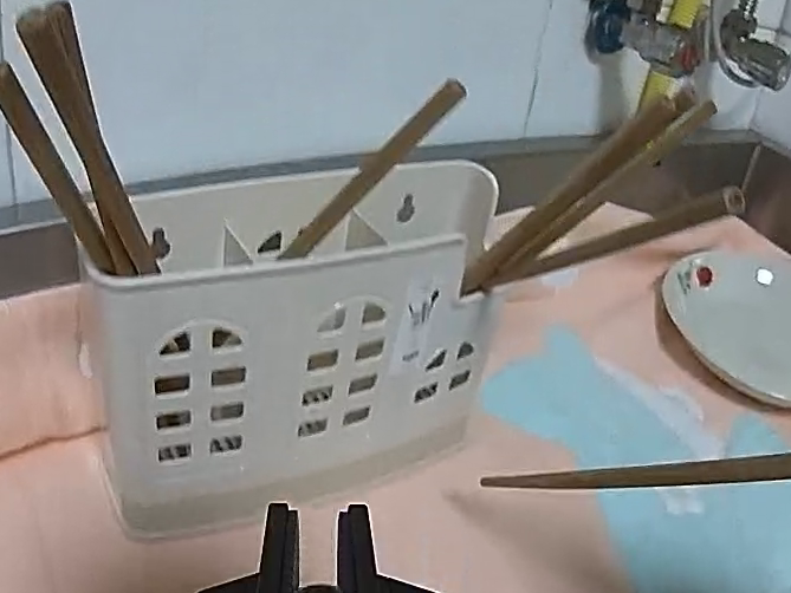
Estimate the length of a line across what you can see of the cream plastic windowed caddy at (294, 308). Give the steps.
True span ≈ 15.2 cm
Opposite edges: (280, 177), (315, 497)
Apparent span = √((315 − 280)² + (497 − 177)²) = 322 px
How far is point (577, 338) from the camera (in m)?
0.491
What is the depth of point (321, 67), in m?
0.375
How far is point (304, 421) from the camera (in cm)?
31.6
